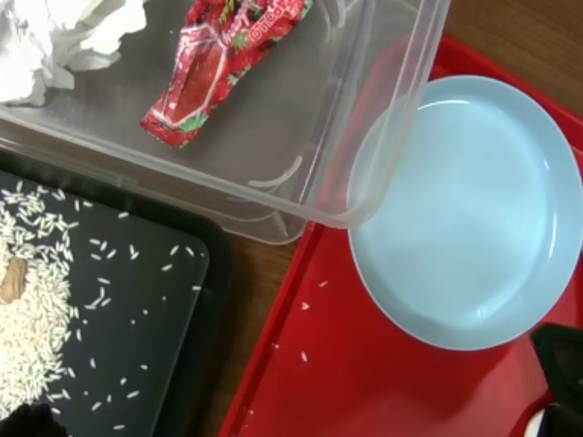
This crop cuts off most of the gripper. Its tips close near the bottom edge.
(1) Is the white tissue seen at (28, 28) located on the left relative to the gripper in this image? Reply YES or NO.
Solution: YES.
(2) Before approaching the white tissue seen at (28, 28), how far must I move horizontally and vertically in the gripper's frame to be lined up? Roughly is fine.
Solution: Left by 6 inches and up by 3 inches.
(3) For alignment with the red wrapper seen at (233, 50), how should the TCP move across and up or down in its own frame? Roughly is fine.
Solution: Left by 2 inches and up by 2 inches.
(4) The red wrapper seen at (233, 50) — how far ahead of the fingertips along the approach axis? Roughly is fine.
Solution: 9 inches.
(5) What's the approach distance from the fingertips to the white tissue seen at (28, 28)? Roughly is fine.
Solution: 8 inches.
